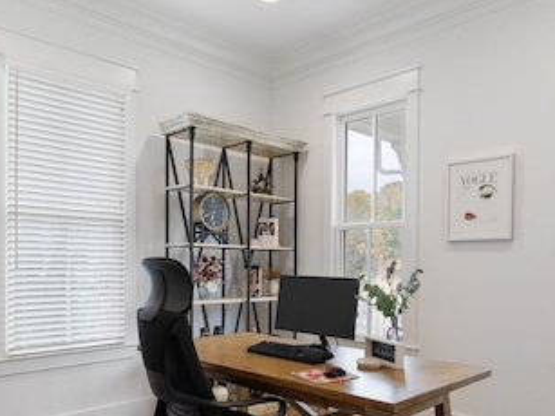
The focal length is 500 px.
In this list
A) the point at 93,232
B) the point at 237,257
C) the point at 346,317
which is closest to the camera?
the point at 346,317

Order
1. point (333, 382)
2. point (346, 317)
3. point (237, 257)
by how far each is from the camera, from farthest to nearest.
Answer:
point (237, 257) → point (346, 317) → point (333, 382)

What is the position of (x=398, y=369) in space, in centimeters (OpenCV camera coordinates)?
(52, 70, 210)

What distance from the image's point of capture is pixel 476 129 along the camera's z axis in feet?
11.4

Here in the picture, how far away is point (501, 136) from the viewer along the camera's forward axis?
334cm

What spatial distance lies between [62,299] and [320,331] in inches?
75.1

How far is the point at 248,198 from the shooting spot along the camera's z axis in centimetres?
410

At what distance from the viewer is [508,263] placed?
3.20 m

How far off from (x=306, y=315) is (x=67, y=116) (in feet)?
7.14

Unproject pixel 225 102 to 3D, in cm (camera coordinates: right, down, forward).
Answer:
(-45, -89, 452)

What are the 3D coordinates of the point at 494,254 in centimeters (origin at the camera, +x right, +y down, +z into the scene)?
(142, 31, 327)

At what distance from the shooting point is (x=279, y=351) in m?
2.34

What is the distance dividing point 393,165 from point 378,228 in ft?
1.68

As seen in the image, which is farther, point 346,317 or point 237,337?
point 237,337

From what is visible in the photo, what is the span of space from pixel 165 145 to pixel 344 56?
5.44 ft

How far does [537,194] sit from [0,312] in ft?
11.1

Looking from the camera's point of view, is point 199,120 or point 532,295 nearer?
point 532,295

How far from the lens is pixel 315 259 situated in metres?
4.42

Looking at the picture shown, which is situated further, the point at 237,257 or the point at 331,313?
the point at 237,257

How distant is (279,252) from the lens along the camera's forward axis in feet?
15.3

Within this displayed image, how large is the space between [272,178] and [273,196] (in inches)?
13.9

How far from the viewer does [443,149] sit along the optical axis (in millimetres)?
3626

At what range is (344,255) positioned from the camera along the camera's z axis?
14.1 ft
